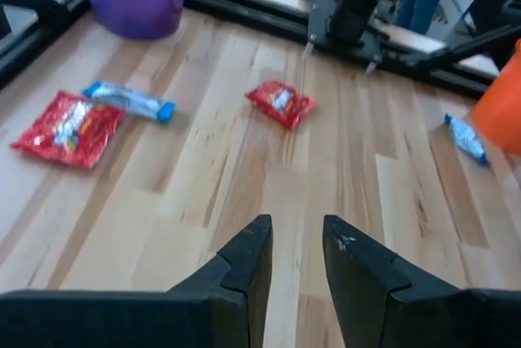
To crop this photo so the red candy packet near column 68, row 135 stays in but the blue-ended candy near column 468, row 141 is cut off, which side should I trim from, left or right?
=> right
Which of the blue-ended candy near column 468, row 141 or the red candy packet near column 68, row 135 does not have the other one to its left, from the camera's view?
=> the red candy packet
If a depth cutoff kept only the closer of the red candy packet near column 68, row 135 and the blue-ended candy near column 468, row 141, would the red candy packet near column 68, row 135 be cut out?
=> no
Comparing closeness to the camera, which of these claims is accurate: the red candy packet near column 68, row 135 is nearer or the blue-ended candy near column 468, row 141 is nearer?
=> the red candy packet is nearer
